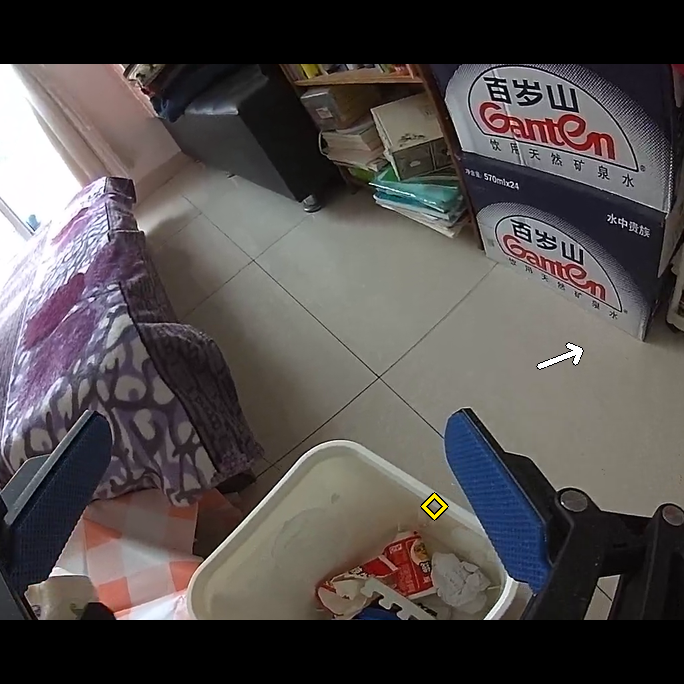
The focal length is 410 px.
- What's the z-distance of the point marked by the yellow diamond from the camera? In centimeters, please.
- The point marked by the yellow diamond sits about 29.4 centimeters away.
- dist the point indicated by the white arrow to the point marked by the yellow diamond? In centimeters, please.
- My estimate is 43.6 centimeters.
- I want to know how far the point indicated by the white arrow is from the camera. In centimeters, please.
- 58.2 centimeters or so.
